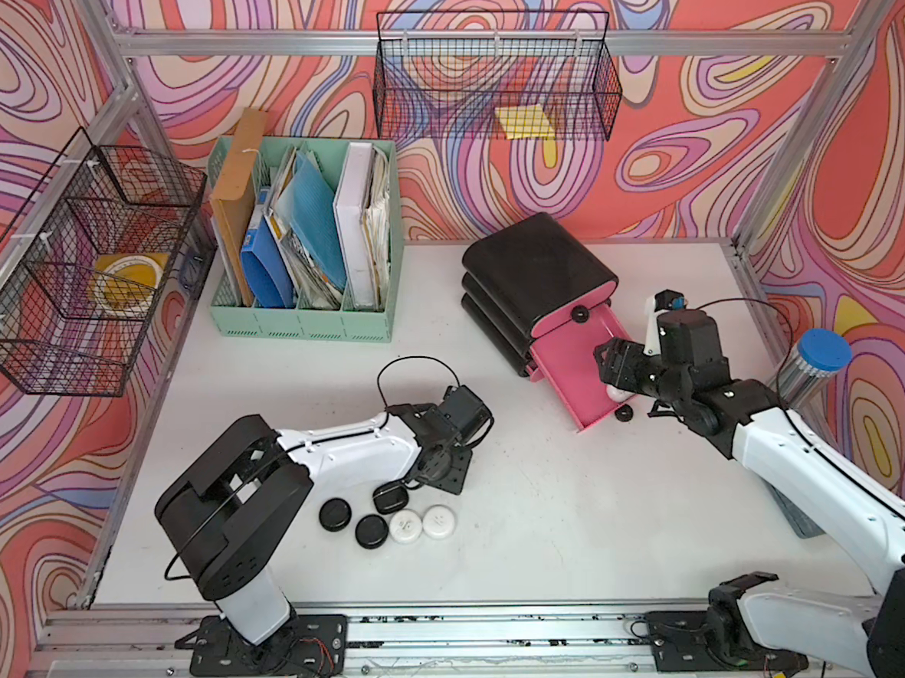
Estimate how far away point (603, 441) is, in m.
0.934
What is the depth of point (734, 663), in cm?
72.1
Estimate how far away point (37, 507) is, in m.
0.762
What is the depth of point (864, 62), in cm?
91.3
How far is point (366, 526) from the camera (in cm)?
83.8
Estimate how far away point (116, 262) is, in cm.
79.4
